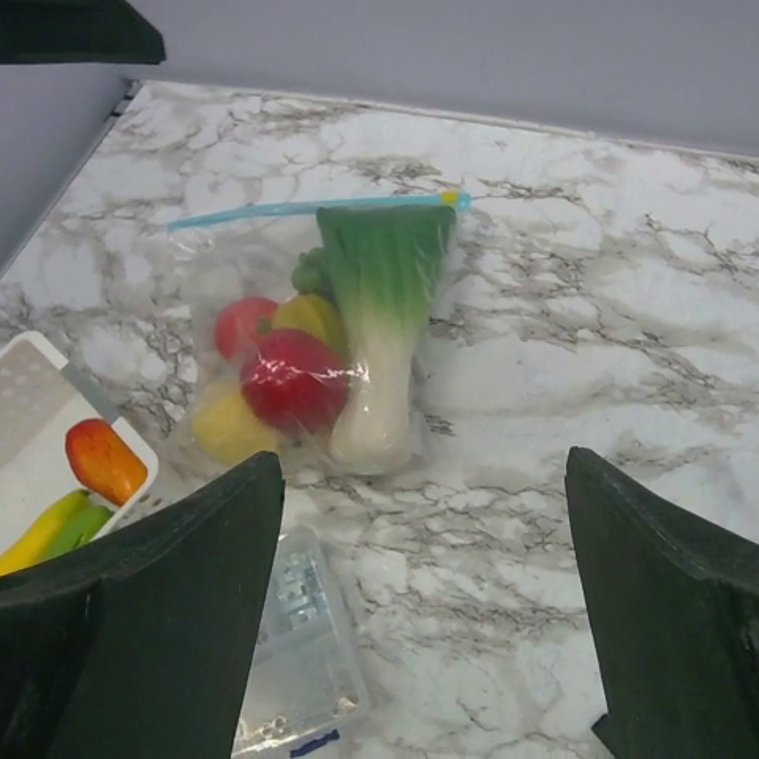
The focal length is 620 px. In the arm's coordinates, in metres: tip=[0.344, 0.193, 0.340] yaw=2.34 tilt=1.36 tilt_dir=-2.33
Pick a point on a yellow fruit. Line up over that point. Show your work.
Yellow fruit: at (230, 434)
Where the gripper would land: (522, 624)
Error right in the image: about -0.206 m
Error up in the image: about 0.131 m
Image right, in the arm's axes = (cos(yaw), sin(yaw)) = (cos(2.34), sin(2.34)) = (-0.696, 0.718)
Image up, in the arm's axes = (-sin(yaw), cos(yaw)) = (-0.718, -0.696)
Move = error right * image right + error up * image up = -0.206 * (-0.696, 0.718) + 0.131 * (-0.718, -0.696) = (0.049, -0.239) m
Goal = tip + move = (0.344, 0.193) + (0.049, -0.239) = (0.393, -0.046) m
Length of the move = sqrt(0.049^2 + (-0.239)^2) = 0.244 m
Lined up before moving (within 0.02 m)? 0.244 >= 0.02, so no
